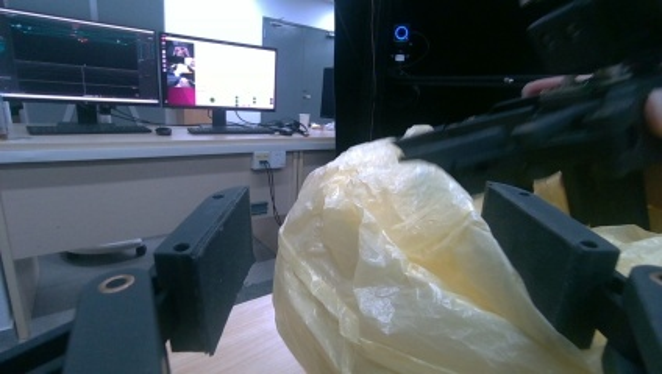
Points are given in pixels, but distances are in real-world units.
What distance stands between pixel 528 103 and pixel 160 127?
168.3 cm

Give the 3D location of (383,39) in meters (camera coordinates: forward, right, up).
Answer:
(1.420, 0.223, 0.619)

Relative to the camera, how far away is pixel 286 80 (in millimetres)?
4090

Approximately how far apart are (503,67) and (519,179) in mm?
1187

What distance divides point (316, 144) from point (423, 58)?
2.129 ft

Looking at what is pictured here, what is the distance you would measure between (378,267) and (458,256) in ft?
0.07

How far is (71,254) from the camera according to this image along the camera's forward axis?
5.892 feet

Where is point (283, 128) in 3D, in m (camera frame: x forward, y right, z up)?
(1.871, -0.259, 0.320)

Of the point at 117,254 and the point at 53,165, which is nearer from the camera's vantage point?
the point at 53,165

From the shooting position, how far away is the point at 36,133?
128.1cm

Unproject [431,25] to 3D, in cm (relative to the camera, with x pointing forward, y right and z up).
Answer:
(139.0, 41.9, 66.5)

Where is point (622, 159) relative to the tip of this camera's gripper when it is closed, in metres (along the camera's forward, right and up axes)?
(0.011, 0.097, 0.017)

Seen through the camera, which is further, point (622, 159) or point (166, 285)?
point (622, 159)

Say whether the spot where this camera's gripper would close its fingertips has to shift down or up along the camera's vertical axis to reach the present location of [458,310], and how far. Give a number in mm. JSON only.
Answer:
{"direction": "down", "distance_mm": 23}

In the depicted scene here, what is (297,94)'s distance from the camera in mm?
4223

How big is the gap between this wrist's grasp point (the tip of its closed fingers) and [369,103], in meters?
1.45

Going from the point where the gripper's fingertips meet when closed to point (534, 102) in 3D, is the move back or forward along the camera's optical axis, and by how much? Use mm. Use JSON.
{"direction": "forward", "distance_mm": 77}

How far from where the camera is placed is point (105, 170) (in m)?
1.25

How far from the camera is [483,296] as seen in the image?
0.08 m

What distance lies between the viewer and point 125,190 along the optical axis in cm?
130.9

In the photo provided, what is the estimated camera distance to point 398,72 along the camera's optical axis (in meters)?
1.47

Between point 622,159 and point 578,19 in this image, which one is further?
point 578,19

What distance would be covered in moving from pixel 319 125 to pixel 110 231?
125.5cm

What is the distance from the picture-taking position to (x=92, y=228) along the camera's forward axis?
1283 millimetres

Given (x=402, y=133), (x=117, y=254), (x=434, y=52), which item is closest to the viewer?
(x=434, y=52)

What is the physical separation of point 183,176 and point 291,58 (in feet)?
10.00

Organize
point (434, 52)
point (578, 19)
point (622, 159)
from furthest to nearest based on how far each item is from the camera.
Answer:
point (434, 52) → point (578, 19) → point (622, 159)
